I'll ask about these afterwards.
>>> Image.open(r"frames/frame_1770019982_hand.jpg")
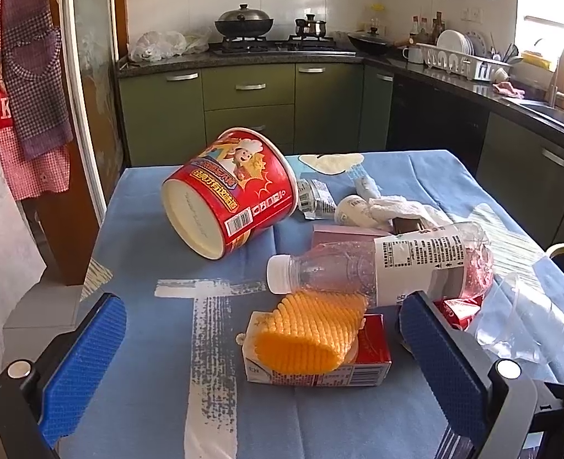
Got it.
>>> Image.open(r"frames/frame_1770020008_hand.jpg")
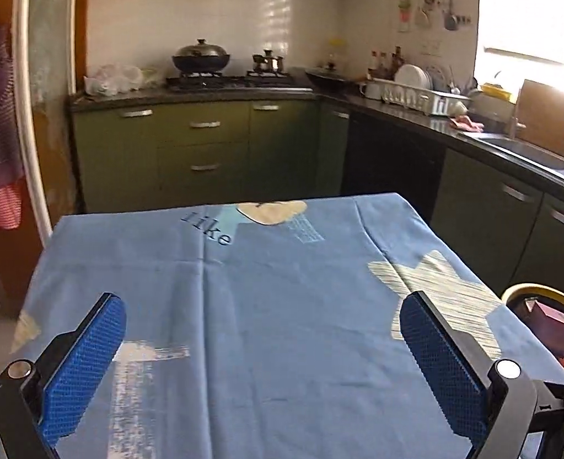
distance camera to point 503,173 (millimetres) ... 851
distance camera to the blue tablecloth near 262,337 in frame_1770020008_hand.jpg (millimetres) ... 351
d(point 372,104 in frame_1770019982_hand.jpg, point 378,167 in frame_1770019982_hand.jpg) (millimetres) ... 1252
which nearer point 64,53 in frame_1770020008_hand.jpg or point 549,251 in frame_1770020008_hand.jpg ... point 549,251 in frame_1770020008_hand.jpg
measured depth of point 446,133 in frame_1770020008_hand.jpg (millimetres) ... 1041
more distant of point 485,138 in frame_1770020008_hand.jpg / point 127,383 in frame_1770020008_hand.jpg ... point 485,138 in frame_1770020008_hand.jpg
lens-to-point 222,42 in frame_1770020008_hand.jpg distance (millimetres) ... 1834
